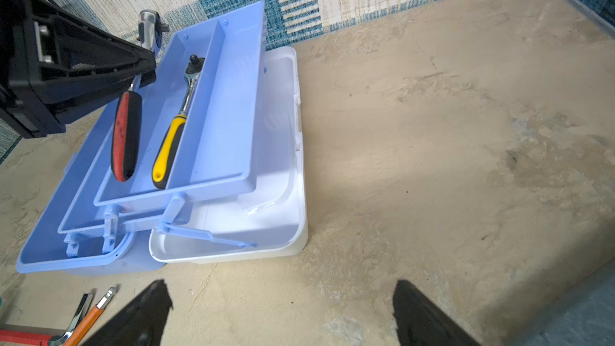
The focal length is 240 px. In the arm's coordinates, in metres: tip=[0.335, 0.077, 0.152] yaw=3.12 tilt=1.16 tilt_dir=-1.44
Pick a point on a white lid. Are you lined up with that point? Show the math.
White lid: pixel (275, 191)
Going straight down, the gripper lands at: (331, 330)
Error right in the picture ≈ -0.044 m
Error up in the picture ≈ 0.123 m
Picture right, in the arm's axes = (cos(yaw), sin(yaw)) = (cos(3.12), sin(3.12)) = (-1.000, 0.022)
Picture up, in the arm's axes = (-sin(yaw), cos(yaw)) = (-0.022, -1.000)
Move = error right × picture right + error up × picture up = -0.044 × (-1.000, 0.022) + 0.123 × (-0.022, -1.000) = (0.041, -0.124) m
Goal = tip + move = (0.335, 0.077) + (0.041, -0.124) = (0.376, -0.047) m
Distance to move = √(0.041² + (-0.124)²) = 0.131 m
Lined up (within 0.02 m)? 0.131 ≥ 0.02, so no
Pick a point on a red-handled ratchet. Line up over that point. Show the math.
Red-handled ratchet: pixel (125, 136)
Going straight down, the gripper lands at: (331, 330)
Error right in the picture ≈ -0.113 m
Error up in the picture ≈ 0.104 m
Picture right, in the arm's axes = (cos(yaw), sin(yaw)) = (cos(3.12), sin(3.12)) = (-1.000, 0.022)
Picture up, in the arm's axes = (-sin(yaw), cos(yaw)) = (-0.022, -1.000)
Move = error right × picture right + error up × picture up = -0.113 × (-1.000, 0.022) + 0.104 × (-0.022, -1.000) = (0.111, -0.106) m
Goal = tip + move = (0.335, 0.077) + (0.111, -0.106) = (0.446, -0.029) m
Distance to move = √(0.111² + (-0.106)²) = 0.153 m
Lined up before moving (within 0.02 m)? 0.153 ≥ 0.02, so no
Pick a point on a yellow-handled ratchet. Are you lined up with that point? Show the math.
Yellow-handled ratchet: pixel (170, 147)
Going straight down, the gripper lands at: (331, 330)
Error right in the picture ≈ -0.091 m
Error up in the picture ≈ 0.105 m
Picture right, in the arm's axes = (cos(yaw), sin(yaw)) = (cos(3.12), sin(3.12)) = (-1.000, 0.022)
Picture up, in the arm's axes = (-sin(yaw), cos(yaw)) = (-0.022, -1.000)
Move = error right × picture right + error up × picture up = -0.091 × (-1.000, 0.022) + 0.105 × (-0.022, -1.000) = (0.089, -0.107) m
Goal = tip + move = (0.335, 0.077) + (0.089, -0.107) = (0.424, -0.030) m
Distance to move = √(0.089² + (-0.107)²) = 0.139 m
Lined up (within 0.02 m)? 0.139 ≥ 0.02, so no
